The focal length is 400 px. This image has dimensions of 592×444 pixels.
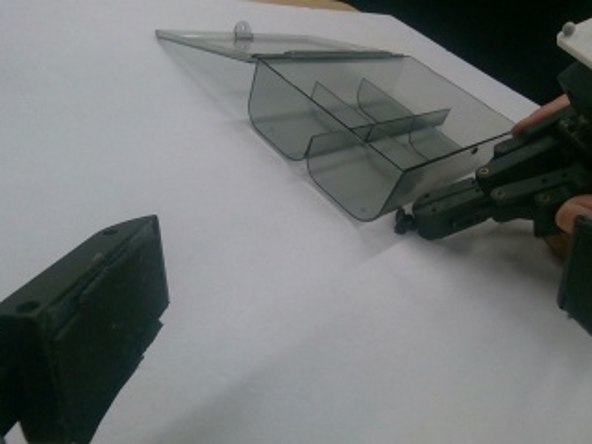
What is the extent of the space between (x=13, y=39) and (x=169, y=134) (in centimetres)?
12.8

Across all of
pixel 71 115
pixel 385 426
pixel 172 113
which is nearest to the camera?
pixel 385 426

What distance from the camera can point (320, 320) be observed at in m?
0.17

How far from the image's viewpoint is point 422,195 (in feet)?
0.81

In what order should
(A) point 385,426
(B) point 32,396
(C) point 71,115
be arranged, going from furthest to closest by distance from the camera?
1. (C) point 71,115
2. (A) point 385,426
3. (B) point 32,396

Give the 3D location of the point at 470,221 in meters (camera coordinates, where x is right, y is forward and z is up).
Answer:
(0.102, 0.227, 0.001)

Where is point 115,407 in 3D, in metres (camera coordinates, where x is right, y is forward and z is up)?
(-0.056, 0.129, -0.058)

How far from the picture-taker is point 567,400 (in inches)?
7.11

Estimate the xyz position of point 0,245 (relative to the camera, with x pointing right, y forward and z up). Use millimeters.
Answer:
(-112, 159, -9)

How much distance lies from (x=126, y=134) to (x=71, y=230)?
0.08m

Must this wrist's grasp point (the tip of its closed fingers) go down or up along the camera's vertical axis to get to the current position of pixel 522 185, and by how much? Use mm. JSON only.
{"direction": "up", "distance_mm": 22}

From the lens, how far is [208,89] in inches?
11.78

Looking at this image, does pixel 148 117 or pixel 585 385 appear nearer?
pixel 585 385

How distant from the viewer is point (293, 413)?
0.14 meters

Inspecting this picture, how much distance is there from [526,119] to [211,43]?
258 millimetres

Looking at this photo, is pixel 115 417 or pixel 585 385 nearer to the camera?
pixel 115 417

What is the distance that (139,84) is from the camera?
0.28 metres

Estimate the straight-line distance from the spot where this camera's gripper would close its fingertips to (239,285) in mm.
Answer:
82

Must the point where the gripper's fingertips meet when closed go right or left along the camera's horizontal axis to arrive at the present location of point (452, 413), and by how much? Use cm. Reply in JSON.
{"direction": "right", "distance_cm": 4.7}

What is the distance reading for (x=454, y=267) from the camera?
0.23m

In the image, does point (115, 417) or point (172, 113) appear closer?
point (115, 417)

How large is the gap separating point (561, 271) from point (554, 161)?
8.3 cm

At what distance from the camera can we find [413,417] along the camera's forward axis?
154mm

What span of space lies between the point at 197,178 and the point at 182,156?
0.02 meters

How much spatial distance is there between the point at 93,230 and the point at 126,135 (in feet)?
0.25

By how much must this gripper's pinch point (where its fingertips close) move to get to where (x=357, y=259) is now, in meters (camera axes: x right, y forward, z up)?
(0.016, 0.101, -0.018)

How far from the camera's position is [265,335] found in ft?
0.53
